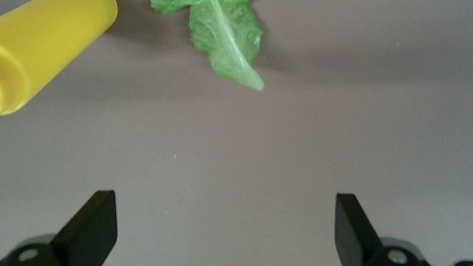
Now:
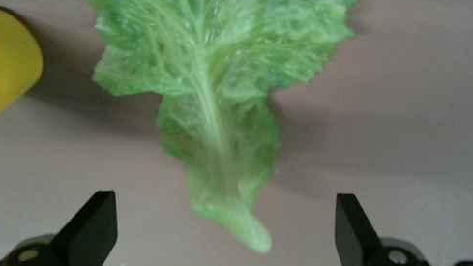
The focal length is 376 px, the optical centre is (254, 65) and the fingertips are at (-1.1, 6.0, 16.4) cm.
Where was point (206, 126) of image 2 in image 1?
[217, 18]
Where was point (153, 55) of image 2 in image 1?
out of view
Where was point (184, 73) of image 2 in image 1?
out of view
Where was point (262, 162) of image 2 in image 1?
[251, 41]
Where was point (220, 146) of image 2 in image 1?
[226, 28]
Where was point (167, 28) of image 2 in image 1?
out of view
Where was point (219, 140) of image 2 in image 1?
[225, 25]
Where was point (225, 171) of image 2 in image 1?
[231, 43]
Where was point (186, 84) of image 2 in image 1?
out of view
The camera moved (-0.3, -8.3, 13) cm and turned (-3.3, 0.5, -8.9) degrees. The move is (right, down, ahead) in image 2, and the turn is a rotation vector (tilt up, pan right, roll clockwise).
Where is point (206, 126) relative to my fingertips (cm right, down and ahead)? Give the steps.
Match in image 1: (217, 18)
Lens distortion: small
With the camera's turn undone = (217, 18) rotated by (3.3, -0.5, 8.9) degrees = (223, -10)
Disparity in y = -10 - 126 = -136 px
Pixels from centre = -10 - 65 = -75 px
Depth = (focal length * move down - pixels from centre * move ahead) / disparity = (376 * (-8.3) - (-75) * 13) / (-136) = (-3120.8 - (-975)) / (-136) = -2145.8 / (-136) = 15.8 cm
Right of the camera = (x - centre x) * depth / focal length = (206 - 254) * 15.8 / 376 = -2.0 cm
Down from the camera = (y - centre y) * depth / focal length = (126 - 65) * 15.8 / 376 = 2.6 cm
From the fingertips = (right, down, depth) - fingertips = (-2.0, 2.6, 15.8) - (-1.1, 6.0, 16.4) = (-0.9, -3.4, -0.6) cm
Would closing now pinch that exact spot? no
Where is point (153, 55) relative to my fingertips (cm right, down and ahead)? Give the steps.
Match in image 1: out of view, so can't triangulate
Depth: about 16.4 cm
Right of the camera = (x - centre x) * depth / focal length = (153 - 254) * 16.4 / 376 = -4.4 cm
Down from the camera = (y - centre y) * depth / focal length = (55 - 65) * 16.4 / 376 = -0.4 cm
From the fingertips = (right, down, depth) - fingertips = (-4.4, -0.4, 16.4) - (-1.1, 6.0, 16.4) = (-3.3, -6.4, 0.0) cm
Would closing now pinch that exact spot? no
